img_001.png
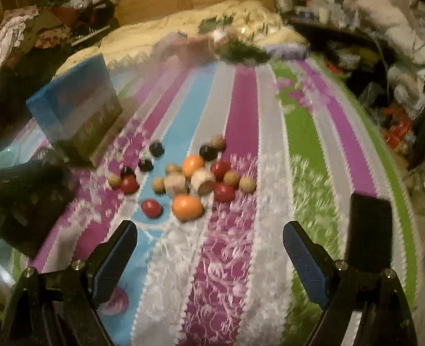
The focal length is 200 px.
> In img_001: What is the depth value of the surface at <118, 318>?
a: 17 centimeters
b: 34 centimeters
a
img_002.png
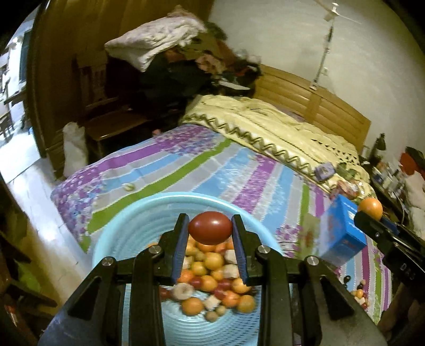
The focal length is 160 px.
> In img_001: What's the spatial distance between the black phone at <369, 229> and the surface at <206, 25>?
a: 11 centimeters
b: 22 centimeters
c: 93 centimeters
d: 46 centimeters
c
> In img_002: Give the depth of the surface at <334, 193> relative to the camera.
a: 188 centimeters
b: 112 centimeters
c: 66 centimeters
c
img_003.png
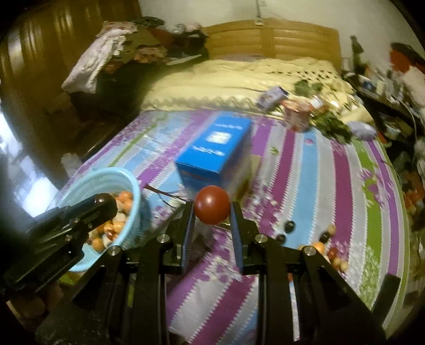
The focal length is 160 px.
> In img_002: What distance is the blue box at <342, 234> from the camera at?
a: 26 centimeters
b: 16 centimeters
a
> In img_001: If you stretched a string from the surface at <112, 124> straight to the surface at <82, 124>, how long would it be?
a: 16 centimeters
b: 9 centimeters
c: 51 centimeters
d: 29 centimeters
b
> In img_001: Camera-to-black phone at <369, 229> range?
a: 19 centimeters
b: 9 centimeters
a
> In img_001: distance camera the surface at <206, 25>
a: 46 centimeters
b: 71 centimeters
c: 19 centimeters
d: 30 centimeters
b
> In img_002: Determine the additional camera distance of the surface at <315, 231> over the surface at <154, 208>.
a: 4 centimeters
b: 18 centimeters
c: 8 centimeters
c
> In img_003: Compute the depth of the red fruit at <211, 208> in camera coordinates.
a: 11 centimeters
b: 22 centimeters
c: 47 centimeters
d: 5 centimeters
a
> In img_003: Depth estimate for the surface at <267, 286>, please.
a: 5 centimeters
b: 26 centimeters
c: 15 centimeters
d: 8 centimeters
a
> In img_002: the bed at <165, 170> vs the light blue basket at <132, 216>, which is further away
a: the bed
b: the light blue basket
a
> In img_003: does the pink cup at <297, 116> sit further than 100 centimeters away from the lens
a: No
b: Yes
a
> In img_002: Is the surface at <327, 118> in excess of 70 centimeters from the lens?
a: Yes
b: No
a
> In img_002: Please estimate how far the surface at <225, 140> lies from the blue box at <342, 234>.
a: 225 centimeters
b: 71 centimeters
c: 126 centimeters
b
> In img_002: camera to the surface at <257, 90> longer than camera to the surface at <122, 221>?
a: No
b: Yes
b
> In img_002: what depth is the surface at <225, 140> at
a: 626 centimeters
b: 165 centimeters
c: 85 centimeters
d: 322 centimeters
c
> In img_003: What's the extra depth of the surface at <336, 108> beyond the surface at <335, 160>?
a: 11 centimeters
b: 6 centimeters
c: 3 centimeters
a
